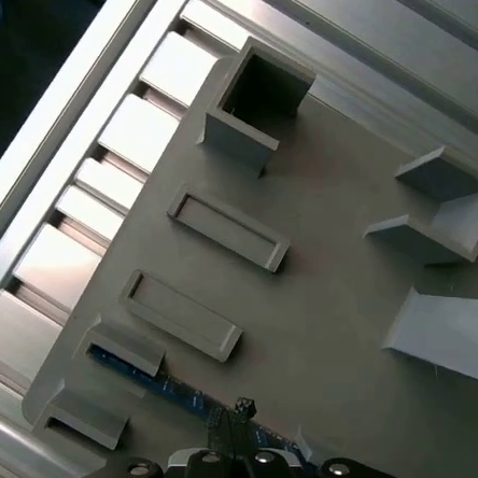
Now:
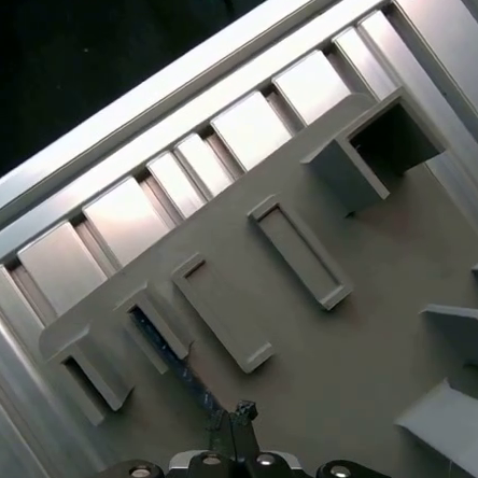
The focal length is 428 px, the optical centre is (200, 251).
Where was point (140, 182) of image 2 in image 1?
[57, 225]
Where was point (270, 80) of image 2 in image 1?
[138, 78]
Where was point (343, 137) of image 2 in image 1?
[214, 107]
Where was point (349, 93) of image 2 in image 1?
[216, 59]
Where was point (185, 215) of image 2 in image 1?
[110, 238]
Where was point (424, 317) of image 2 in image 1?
[369, 238]
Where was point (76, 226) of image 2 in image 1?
[16, 291]
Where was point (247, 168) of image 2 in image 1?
[149, 170]
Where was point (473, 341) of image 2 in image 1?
[417, 244]
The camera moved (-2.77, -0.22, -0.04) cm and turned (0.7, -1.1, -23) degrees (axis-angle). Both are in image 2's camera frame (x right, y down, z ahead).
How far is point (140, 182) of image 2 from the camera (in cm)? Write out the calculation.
Same point in image 1: (57, 225)
Lens distortion: small
With the camera's turn undone = (57, 225) rotated by (-0.7, 1.1, 23) degrees = (86, 178)
Shift in x = 86 - 140 = -54 px
Pixels from centre = 86 - 200 = -114 px
Depth = (focal length * move right - pixels from centre * move ahead) / shift = (428 * (-2.77) - (-114) * (-0.04)) / (-54) = (-1185.56 - 4.56) / (-54) = -1190.12 / (-54) = 22.0 cm
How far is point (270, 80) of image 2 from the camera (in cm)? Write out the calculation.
Same point in image 1: (138, 78)
Lens distortion: small
With the camera's turn undone = (138, 78) rotated by (-0.7, 1.1, 23) degrees = (217, 75)
Shift in x = 217 - 270 = -53 px
Pixels from centre = 217 - 200 = 17 px
Depth = (focal length * move right - pixels from centre * move ahead) / shift = (428 * (-2.77) - 17 * (-0.04)) / (-53) = (-1185.56 - (-0.68)) / (-53) = -1184.88 / (-53) = 22.4 cm
